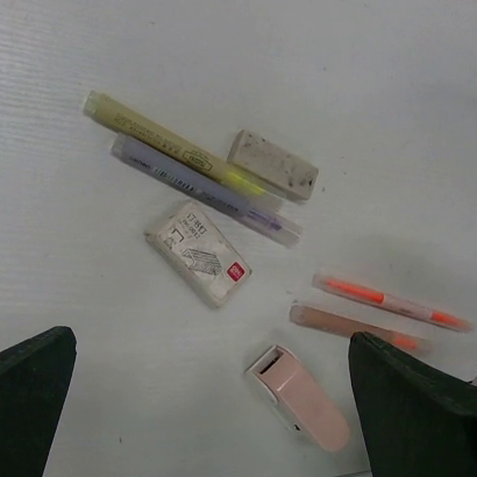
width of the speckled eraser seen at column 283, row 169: 2.1 cm
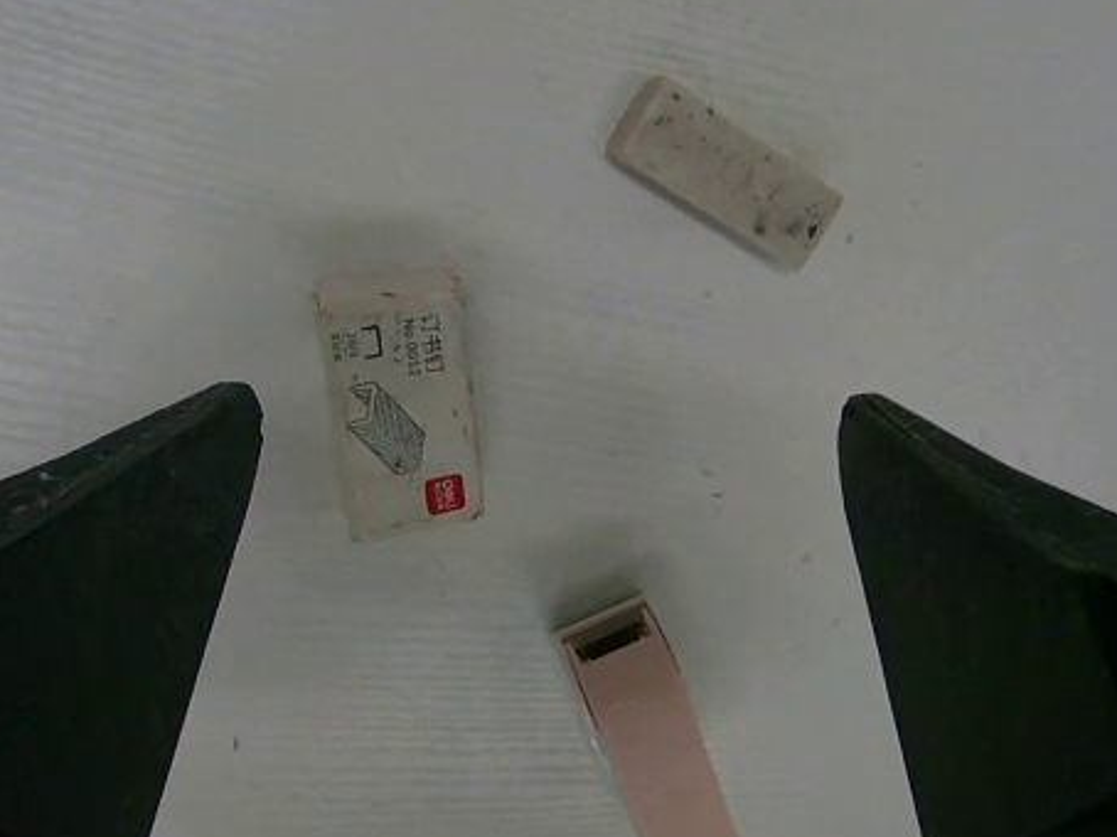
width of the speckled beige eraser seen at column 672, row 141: 2.0 cm
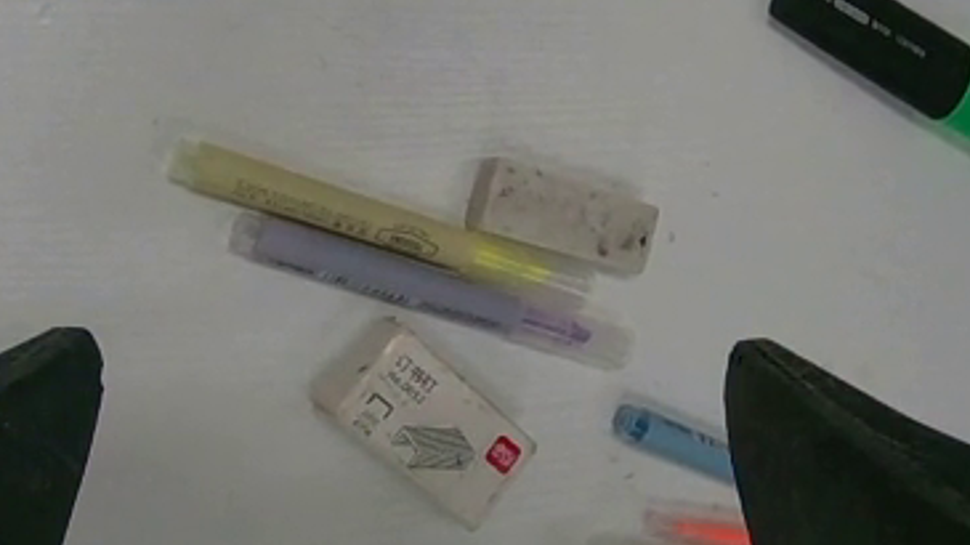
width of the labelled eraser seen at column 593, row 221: 2.1 cm
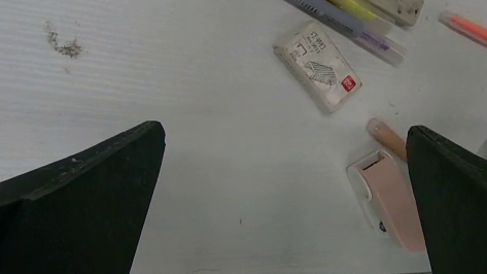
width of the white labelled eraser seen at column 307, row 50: 3.2 cm
